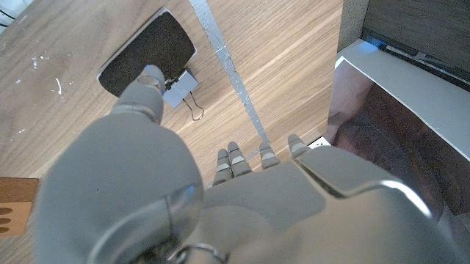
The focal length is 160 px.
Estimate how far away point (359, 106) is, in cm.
65.9
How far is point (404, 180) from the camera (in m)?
0.548
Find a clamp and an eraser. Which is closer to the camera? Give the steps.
Clamp: at (181, 86), depth ≈ 22.6 cm
Eraser: at (147, 53), depth ≈ 18.4 cm
Compare the depths: 18.4 < 22.6
Answer: eraser
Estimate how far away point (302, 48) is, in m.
0.309
